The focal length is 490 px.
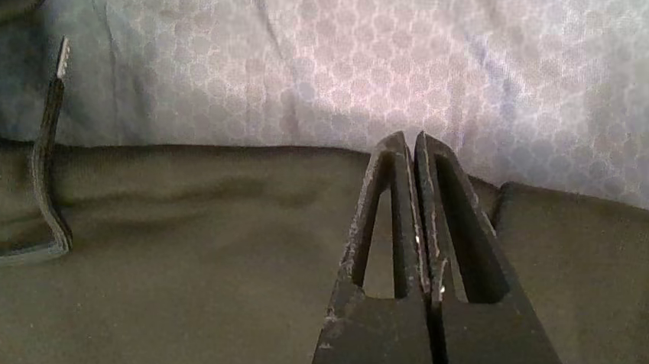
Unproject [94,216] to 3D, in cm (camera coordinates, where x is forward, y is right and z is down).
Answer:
(18.0, -8.0, 1.2)

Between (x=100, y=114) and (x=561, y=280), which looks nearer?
(x=561, y=280)

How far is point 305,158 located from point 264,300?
0.06 m

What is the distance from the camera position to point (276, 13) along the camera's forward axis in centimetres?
17.4

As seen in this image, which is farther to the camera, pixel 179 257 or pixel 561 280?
pixel 179 257

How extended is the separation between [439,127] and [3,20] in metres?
0.15

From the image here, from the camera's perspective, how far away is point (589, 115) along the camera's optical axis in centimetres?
16.2

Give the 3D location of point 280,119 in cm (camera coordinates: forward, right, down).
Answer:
(18.1, -1.5, -2.3)

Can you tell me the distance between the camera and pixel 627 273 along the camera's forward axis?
140 mm

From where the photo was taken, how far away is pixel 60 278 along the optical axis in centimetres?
19.5

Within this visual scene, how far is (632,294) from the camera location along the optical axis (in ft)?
0.46

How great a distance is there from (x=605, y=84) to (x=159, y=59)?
0.16 m

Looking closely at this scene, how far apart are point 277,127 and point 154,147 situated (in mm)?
43

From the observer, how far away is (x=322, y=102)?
17.8 centimetres

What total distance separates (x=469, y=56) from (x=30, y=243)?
0.562ft

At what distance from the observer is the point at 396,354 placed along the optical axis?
73 millimetres

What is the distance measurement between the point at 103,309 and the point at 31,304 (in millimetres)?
28

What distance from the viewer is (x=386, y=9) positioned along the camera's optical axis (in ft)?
0.55

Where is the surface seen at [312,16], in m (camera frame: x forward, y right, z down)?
(0.172, -0.004, -0.058)

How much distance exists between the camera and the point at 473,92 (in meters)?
0.17

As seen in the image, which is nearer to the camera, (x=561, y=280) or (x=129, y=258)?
(x=561, y=280)
